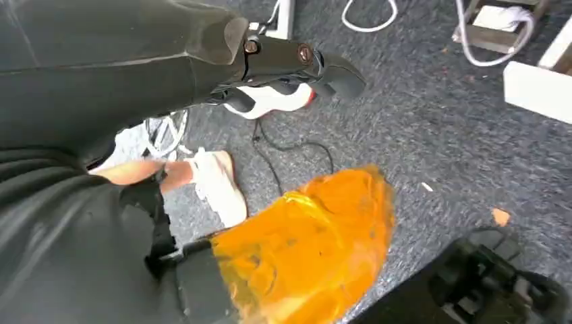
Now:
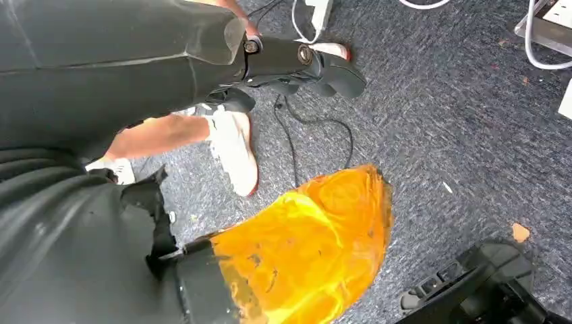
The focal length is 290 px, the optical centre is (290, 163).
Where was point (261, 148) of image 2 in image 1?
[246, 181]
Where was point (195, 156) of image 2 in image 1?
[183, 201]
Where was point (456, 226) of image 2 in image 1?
[443, 222]
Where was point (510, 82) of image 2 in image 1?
[459, 82]
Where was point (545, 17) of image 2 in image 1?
[474, 23]
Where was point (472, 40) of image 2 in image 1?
[419, 51]
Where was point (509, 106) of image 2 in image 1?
[464, 103]
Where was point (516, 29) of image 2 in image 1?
[453, 37]
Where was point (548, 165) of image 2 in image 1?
[510, 149]
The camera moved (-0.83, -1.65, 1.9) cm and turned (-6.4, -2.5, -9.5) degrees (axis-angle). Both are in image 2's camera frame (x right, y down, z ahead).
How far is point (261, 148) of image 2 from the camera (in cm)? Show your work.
In image 1: (246, 181)
Lens distortion: small
Corrected for the turn = (246, 181) rotated by (6.4, 2.5, 9.5) degrees = (259, 142)
Parallax in y = 142 - 148 = -6 px, too small to triangulate
Depth by eye ≈ 88.0 cm
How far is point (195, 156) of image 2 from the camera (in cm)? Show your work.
In image 1: (183, 201)
Lens distortion: small
Corrected for the turn = (183, 201) rotated by (6.4, 2.5, 9.5) degrees = (196, 151)
Parallax in y = 151 - 156 = -5 px, too small to triangulate
Depth by eye ≈ 109.1 cm
